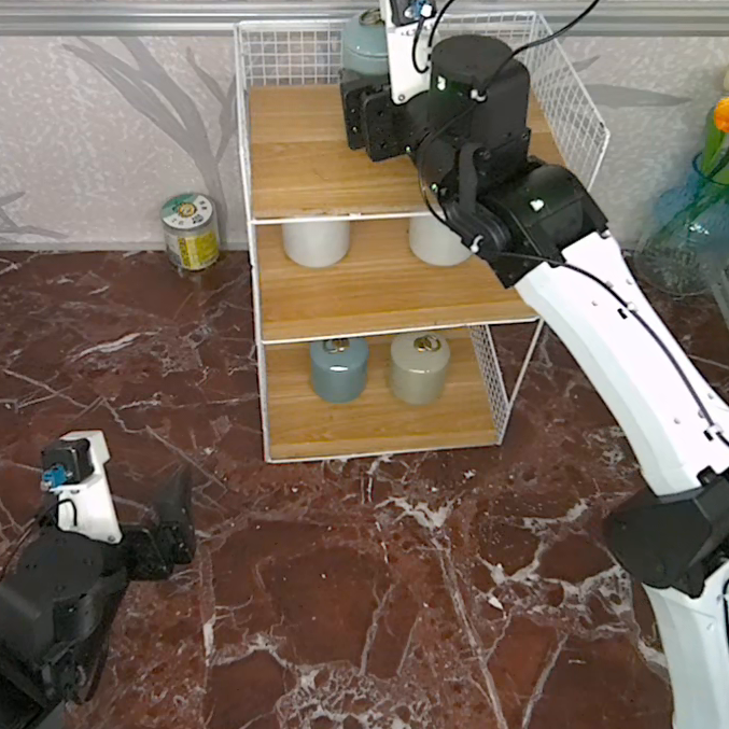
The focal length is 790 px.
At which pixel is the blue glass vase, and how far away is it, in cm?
(691, 239), 112.6 cm
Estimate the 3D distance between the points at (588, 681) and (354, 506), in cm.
31.1
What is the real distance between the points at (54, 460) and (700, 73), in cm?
94.5
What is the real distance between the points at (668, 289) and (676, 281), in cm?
1.7
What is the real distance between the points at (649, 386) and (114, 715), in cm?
62.9
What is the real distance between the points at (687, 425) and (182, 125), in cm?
80.2
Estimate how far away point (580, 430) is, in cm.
103.1
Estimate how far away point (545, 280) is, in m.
0.542
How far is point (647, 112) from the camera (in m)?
1.100
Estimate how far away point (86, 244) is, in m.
1.266
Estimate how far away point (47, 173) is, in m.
1.168
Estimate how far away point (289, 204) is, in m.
0.700
